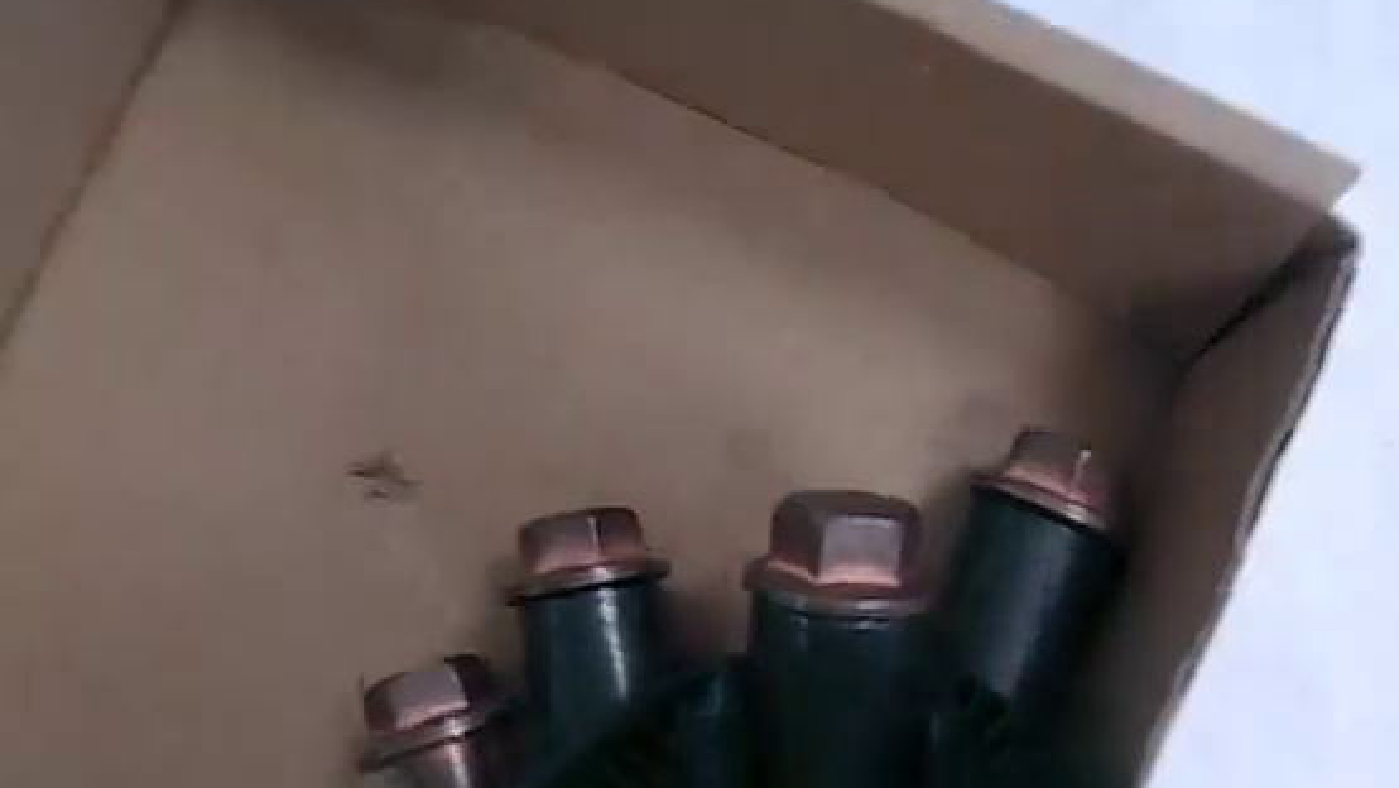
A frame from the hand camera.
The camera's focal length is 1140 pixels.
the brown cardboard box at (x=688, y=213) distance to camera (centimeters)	16.1
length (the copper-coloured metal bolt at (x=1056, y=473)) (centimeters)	1.4
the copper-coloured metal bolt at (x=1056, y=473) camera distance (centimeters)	13.8
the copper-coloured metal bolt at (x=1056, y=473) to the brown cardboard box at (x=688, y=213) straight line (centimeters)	6.5
